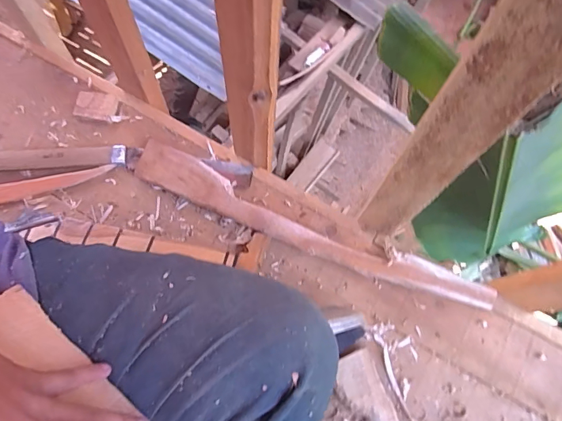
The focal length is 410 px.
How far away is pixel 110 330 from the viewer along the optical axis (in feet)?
1.102

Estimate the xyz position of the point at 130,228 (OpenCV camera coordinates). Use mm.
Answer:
(-207, 24, 570)

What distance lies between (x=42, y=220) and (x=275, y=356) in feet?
1.358

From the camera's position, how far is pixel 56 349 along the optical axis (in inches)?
12.55

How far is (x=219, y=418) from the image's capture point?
301 mm

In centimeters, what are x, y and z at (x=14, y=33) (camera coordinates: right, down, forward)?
(-42.8, -28.4, 66.3)

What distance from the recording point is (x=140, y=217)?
0.573 m

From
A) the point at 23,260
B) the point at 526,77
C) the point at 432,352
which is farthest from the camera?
the point at 432,352

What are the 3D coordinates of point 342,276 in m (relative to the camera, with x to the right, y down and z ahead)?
(0.082, 0.088, 0.544)

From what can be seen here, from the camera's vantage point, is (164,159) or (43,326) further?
(164,159)

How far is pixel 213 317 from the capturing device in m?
0.321

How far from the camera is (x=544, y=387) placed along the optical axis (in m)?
0.502

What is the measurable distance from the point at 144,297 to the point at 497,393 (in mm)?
435

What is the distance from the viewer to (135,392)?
12.82 inches

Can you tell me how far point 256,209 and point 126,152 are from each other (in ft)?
0.694

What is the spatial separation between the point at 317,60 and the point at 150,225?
132.6cm

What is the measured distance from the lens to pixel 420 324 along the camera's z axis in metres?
0.529

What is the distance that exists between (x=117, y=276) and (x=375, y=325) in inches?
12.82

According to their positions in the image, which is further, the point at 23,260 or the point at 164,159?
the point at 164,159

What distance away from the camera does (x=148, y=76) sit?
1.891 feet

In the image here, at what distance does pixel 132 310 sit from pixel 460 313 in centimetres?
40.3

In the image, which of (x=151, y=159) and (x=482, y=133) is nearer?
(x=482, y=133)

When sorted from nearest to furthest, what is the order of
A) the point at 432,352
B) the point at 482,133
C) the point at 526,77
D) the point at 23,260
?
the point at 526,77
the point at 482,133
the point at 23,260
the point at 432,352
